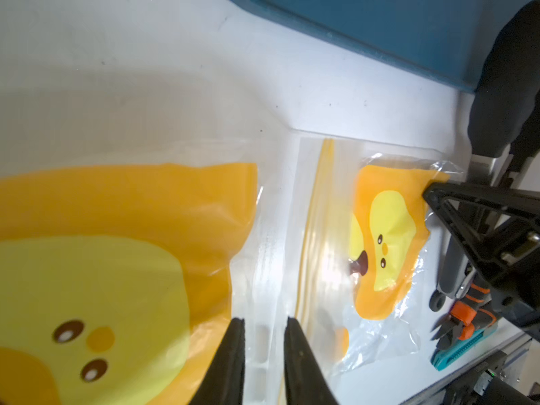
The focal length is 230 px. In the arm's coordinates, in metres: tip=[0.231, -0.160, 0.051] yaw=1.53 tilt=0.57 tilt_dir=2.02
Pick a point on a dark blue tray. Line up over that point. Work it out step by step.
Dark blue tray: at (433, 38)
Going straight down, the gripper lands at: (233, 284)
Error right in the picture: about 0.138 m
Error up in the picture: about 0.136 m
Picture right, in the arm's axes = (cos(yaw), sin(yaw)) = (cos(1.53), sin(1.53)) = (0.041, 0.999)
Picture up, in the arm's axes = (-sin(yaw), cos(yaw)) = (-0.999, 0.041)
Move = error right * picture right + error up * picture up = 0.138 * (0.041, 0.999) + 0.136 * (-0.999, 0.041) = (-0.130, 0.143) m
Goal = tip + move = (0.231, -0.160) + (-0.130, 0.143) = (0.101, -0.017) m
Length of the move = sqrt((-0.130)^2 + 0.143^2) = 0.193 m
Already lined up (within 0.02 m)? 0.193 >= 0.02, so no
